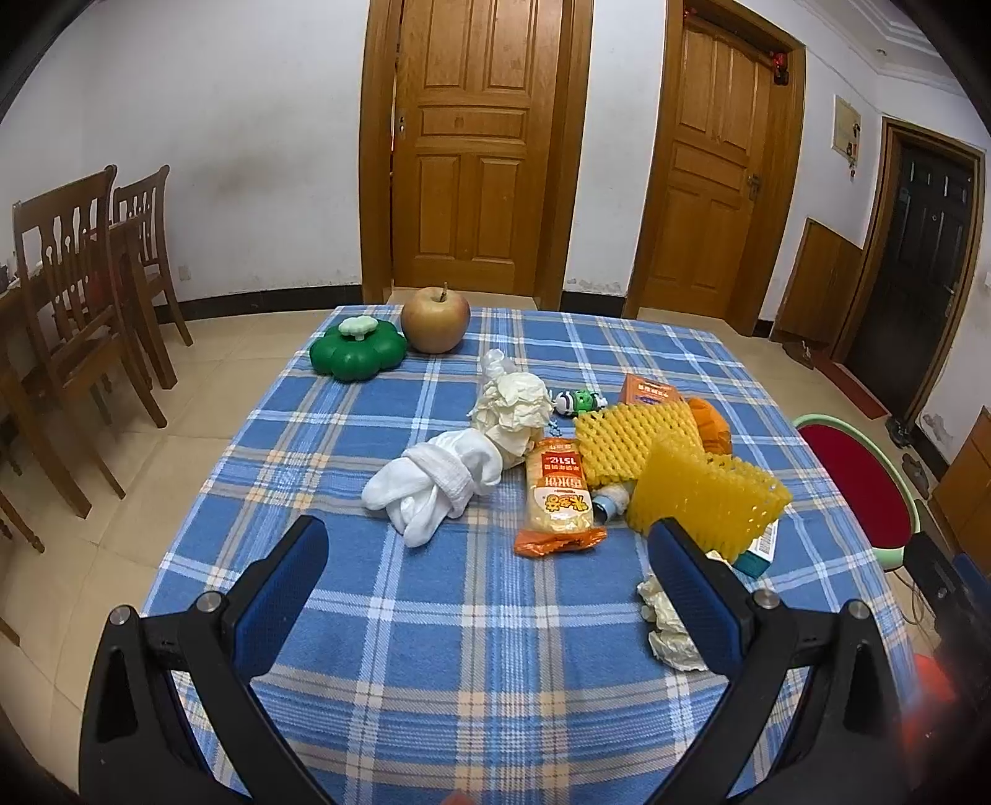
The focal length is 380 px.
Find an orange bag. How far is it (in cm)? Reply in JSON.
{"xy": [713, 428], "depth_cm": 22.7}
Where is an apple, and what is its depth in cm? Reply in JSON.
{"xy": [435, 319], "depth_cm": 35.2}
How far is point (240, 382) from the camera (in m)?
1.274
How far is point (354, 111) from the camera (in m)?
1.199
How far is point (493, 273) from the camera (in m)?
1.969
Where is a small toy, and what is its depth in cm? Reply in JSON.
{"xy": [359, 347], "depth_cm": 33.3}
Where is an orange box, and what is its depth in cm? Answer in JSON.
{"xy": [638, 389], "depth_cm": 27.3}
